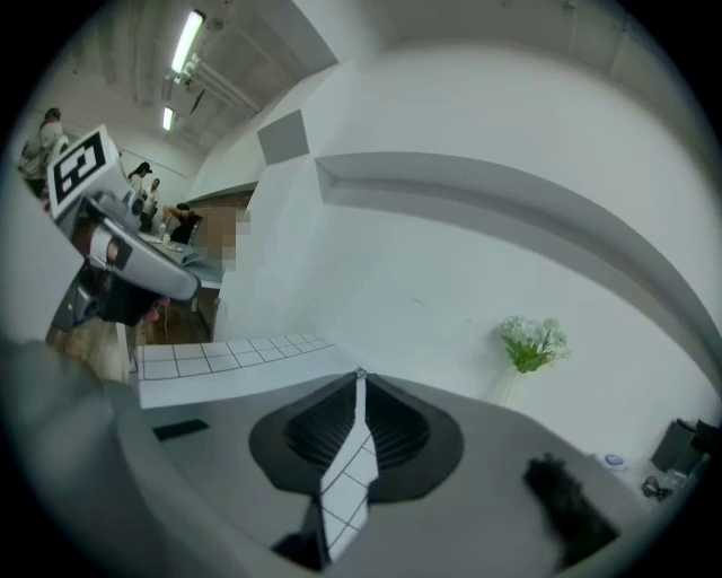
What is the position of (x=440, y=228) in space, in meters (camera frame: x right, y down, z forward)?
(0.271, -0.206, 0.542)

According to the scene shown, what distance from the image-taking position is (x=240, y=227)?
79.7cm

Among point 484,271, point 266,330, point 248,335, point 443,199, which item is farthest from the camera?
point 266,330

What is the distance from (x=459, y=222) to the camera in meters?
0.52

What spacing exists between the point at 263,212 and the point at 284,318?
1.741 ft

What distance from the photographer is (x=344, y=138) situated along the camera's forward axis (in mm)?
580

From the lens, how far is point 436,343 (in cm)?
51.2

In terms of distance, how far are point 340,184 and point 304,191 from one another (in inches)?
7.50

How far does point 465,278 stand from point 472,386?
1.147ft

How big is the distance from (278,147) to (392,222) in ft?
2.38

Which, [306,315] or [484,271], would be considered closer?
[484,271]

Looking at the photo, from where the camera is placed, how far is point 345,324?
25.97 inches

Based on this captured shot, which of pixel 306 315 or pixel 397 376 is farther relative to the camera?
pixel 306 315

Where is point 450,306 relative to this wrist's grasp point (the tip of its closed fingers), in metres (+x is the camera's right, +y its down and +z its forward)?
(0.289, 0.006, 0.399)

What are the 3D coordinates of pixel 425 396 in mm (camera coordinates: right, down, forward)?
(32, 54, 74)

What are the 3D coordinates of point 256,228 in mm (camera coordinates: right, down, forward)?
(-498, -280, 706)

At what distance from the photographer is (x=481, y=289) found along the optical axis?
0.47m

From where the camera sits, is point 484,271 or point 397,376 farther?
point 397,376

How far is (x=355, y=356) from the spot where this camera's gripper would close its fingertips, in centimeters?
55.8

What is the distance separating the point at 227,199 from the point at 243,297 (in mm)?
1577

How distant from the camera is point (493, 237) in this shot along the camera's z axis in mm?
462

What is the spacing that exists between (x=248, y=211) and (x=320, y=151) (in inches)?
19.62

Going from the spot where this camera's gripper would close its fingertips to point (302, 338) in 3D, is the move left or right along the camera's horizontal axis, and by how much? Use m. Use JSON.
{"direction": "left", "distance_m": 0.212}

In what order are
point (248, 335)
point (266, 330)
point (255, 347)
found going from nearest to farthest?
point (255, 347), point (248, 335), point (266, 330)

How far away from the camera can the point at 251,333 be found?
26.82 inches

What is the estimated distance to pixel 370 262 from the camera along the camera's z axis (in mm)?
644

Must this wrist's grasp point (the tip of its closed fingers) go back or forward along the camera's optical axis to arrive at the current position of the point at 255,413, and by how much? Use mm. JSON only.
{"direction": "back", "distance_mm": 57}
